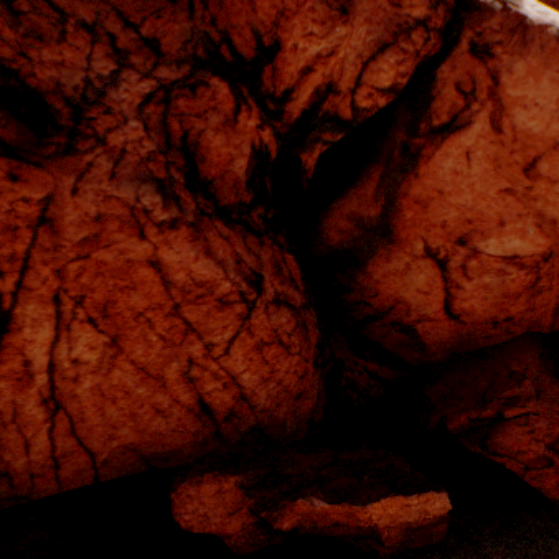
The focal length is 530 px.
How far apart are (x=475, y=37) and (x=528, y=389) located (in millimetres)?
10278

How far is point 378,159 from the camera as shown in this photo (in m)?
16.7

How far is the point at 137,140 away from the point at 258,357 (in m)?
5.82

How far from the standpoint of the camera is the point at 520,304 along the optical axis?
54.8 feet

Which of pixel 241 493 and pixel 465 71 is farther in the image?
pixel 465 71

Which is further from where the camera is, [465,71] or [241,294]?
[465,71]

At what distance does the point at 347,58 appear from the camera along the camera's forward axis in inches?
590

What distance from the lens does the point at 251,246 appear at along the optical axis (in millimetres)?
14923

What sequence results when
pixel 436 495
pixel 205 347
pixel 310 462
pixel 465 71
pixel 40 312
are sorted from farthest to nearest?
pixel 465 71
pixel 205 347
pixel 40 312
pixel 310 462
pixel 436 495

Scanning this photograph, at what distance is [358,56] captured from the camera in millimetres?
15109

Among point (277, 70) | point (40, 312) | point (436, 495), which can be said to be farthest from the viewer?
point (277, 70)

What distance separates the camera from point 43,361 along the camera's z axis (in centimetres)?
1273

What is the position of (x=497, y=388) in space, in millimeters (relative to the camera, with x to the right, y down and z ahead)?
(6437, 3202, 14480)

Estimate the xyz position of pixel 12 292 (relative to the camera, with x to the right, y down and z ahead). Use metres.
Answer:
(-5.50, 0.45, 12.47)

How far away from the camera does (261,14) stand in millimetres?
14760

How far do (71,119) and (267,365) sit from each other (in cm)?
722

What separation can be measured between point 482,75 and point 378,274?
21.4 ft

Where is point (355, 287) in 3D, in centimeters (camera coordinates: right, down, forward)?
(259, 36, 1758)

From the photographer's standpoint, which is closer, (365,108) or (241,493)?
(241,493)

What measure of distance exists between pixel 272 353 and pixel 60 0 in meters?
9.22

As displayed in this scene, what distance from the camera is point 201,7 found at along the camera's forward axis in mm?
15730

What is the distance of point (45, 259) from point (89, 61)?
4.78 metres

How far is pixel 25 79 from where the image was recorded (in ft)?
43.6
